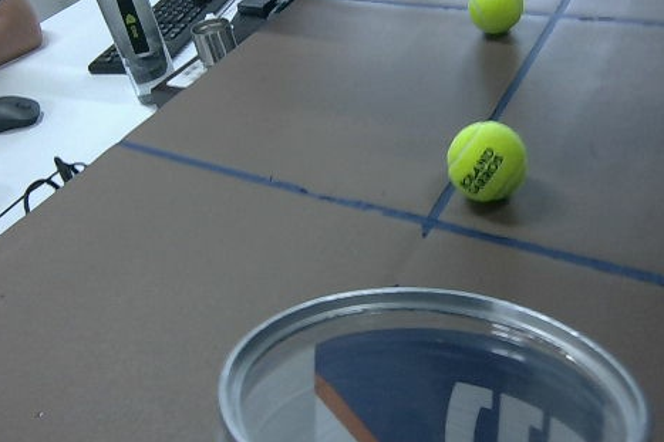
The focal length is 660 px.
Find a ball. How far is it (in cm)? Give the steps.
Location: (486, 155)
Opposite edges: (486, 121), (486, 201)
Apparent size = 201 - 121 = 80 px
Actual size ≈ 6.9 cm
Depth = focal length × actual size / apparent size = 660 × 6.9 / 80 = 56.9 cm
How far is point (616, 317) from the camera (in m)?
0.47
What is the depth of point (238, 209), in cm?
63.4
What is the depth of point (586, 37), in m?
0.80
